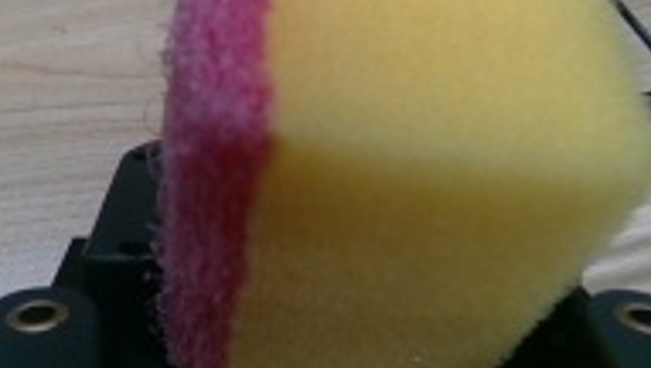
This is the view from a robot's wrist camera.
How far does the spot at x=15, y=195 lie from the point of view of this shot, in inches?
about 6.3 inches

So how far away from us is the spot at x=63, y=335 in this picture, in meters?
about 0.068 meters

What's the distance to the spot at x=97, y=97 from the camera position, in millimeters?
about 179 millimeters

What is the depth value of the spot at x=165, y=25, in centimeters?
about 19.7 centimeters

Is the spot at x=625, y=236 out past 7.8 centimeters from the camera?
yep

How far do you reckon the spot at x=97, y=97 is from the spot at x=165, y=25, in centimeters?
about 3.1 centimeters

